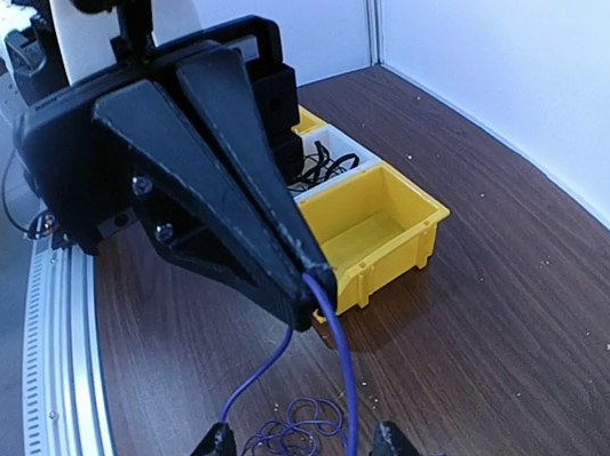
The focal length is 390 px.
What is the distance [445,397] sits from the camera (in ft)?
1.123

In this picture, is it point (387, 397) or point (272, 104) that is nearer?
point (272, 104)

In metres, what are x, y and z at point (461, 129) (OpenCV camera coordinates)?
(0.285, -0.179, 0.654)

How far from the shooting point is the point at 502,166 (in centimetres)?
57.1

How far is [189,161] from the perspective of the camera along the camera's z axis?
0.297 feet

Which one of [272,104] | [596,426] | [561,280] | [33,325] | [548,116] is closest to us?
[272,104]

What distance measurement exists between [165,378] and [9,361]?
260 millimetres

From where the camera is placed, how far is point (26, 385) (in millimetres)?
387

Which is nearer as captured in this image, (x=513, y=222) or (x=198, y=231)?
(x=198, y=231)

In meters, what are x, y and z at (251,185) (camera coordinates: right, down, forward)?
(-0.013, -0.010, 0.091)

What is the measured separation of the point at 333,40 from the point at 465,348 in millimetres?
764

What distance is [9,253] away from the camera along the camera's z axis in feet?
1.875

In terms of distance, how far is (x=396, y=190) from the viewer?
0.470 m

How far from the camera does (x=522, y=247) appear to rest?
1.493ft

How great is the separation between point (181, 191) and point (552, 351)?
42.3 cm

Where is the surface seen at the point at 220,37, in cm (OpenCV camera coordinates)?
(-3.1, -7.0, 12.8)

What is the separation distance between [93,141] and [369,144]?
0.585 m

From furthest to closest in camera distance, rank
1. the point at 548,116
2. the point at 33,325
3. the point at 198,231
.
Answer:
1. the point at 548,116
2. the point at 33,325
3. the point at 198,231

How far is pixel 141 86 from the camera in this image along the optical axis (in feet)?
0.321

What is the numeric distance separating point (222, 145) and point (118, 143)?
0.029 meters

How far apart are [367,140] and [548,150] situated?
0.316 m

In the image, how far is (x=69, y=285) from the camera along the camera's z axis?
50.3cm

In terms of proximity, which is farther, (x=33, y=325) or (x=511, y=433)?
(x=33, y=325)
